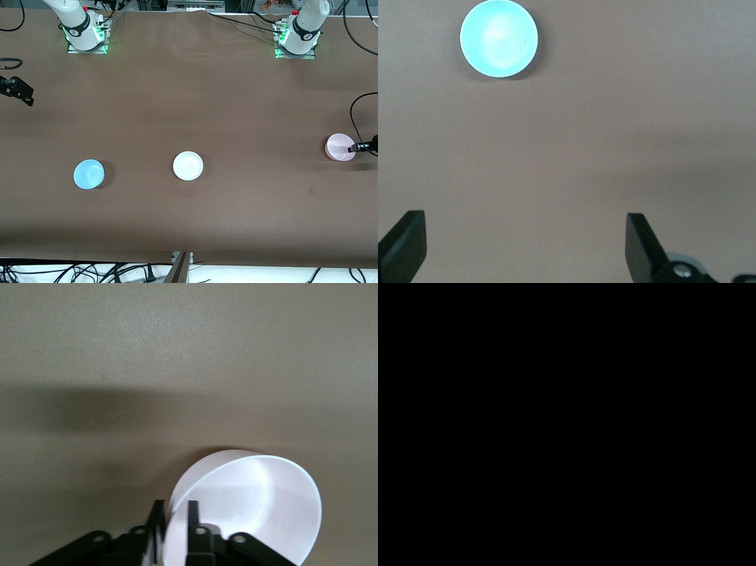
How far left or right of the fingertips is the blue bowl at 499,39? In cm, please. left 7.3 centimeters
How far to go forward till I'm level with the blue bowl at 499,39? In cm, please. about 41.6 centimeters
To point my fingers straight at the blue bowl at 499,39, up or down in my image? up
